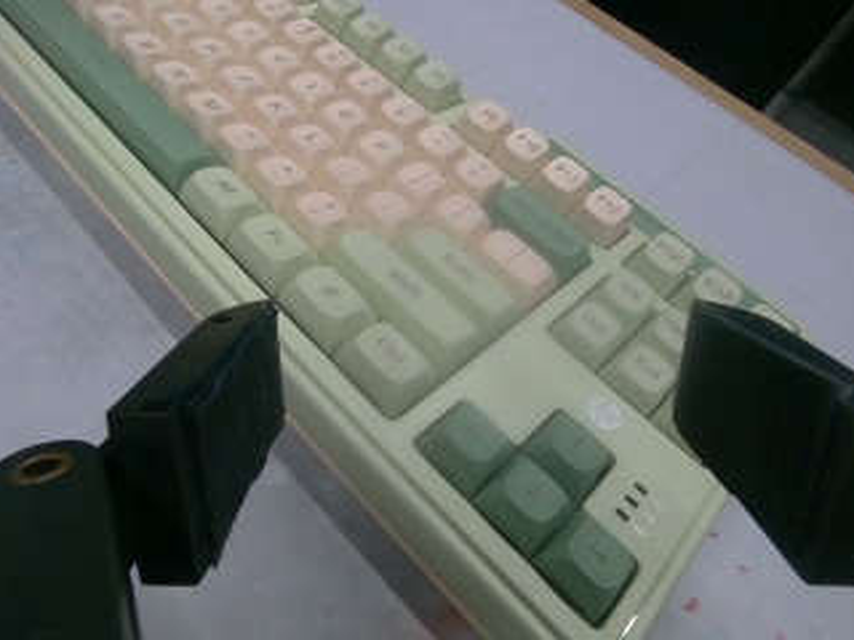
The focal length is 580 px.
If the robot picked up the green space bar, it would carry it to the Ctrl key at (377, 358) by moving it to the right in the frame.
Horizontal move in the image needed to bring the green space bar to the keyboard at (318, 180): right.
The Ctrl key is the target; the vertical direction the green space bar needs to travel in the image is down.
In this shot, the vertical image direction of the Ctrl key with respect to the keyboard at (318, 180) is down.
